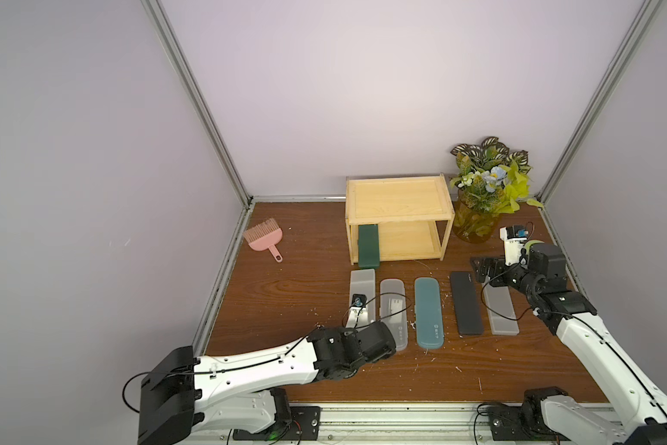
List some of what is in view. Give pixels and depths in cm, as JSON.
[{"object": "teal pencil case", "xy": [430, 330], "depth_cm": 88.0}, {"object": "black pencil case", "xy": [469, 311], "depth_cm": 92.5}, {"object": "tall translucent white pencil case", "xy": [503, 315], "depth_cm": 70.1}]
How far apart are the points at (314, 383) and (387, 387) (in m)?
0.330
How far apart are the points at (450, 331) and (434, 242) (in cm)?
30.4
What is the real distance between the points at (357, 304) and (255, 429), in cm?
31.1
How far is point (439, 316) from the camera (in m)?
0.914
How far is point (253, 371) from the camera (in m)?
0.469
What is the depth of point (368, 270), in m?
0.924
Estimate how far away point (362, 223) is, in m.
0.884
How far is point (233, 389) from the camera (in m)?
0.447
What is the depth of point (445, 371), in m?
0.828
